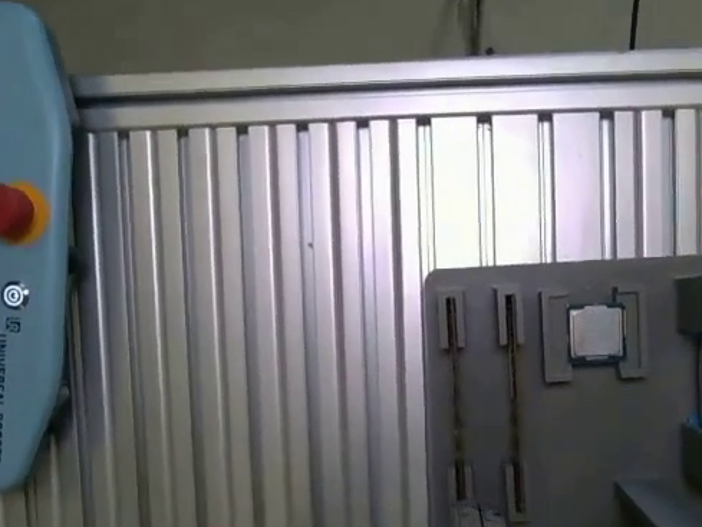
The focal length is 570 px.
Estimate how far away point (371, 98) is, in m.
0.367
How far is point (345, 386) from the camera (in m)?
0.376
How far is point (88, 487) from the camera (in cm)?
38.7
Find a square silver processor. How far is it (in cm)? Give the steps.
Pixel: (597, 323)
Edges: (596, 305), (596, 361)
Size in the image = 361 - 305 = 56 px
Real size: about 3.5 cm
Depth = focal length * real size / size in the image = 570 * 3.5 / 56 = 35.6 cm
